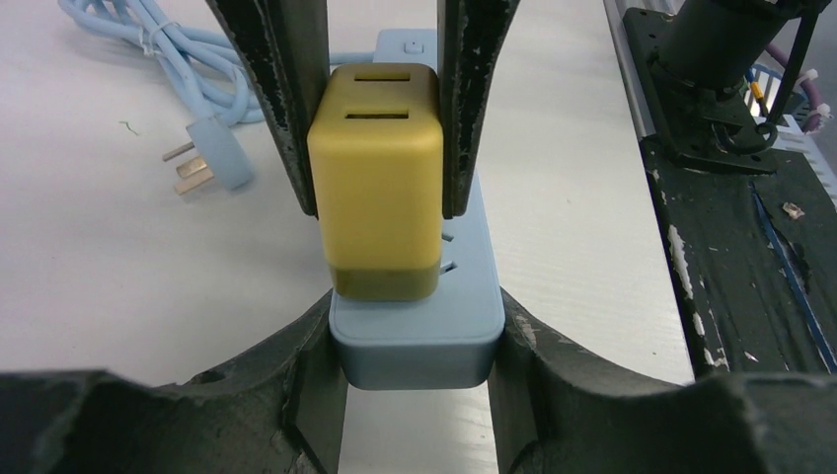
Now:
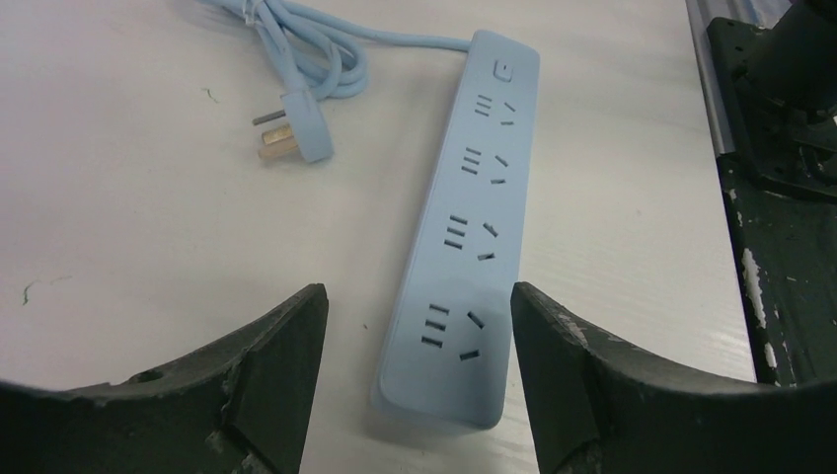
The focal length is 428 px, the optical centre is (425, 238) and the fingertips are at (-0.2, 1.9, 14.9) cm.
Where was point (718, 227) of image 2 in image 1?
[644, 207]
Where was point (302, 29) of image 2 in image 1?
[203, 55]
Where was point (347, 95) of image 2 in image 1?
[257, 119]
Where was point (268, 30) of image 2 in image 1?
[169, 59]
